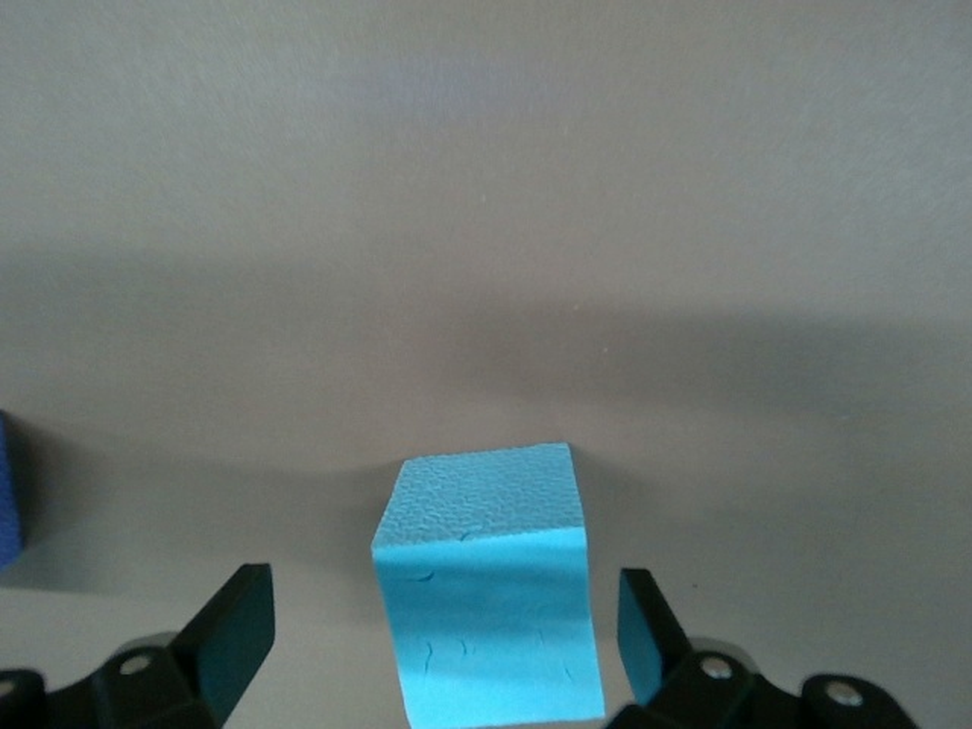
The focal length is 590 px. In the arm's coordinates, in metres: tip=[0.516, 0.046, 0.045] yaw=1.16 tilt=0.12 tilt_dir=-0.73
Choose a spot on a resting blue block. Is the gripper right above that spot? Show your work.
Resting blue block: at (480, 539)
Spot straight below the gripper: (451, 580)
Error right in the picture ≈ 0.009 m
Error up in the picture ≈ 0.017 m
Picture right, in the arm's axes = (cos(yaw), sin(yaw)) = (cos(1.16), sin(1.16)) = (0.399, 0.917)
Picture up, in the arm's axes = (-sin(yaw), cos(yaw)) = (-0.917, 0.399)
Move = error right × picture right + error up × picture up = 0.009 × (0.399, 0.917) + 0.017 × (-0.917, 0.399) = (-0.012, 0.015) m
Goal = tip + move = (0.516, 0.046) + (-0.012, 0.015) = (0.504, 0.061) m
Distance to move = √((-0.012)² + 0.015²) = 0.019 m
Lined up (within 0.02 m)? 0.019 < 0.02, so yes
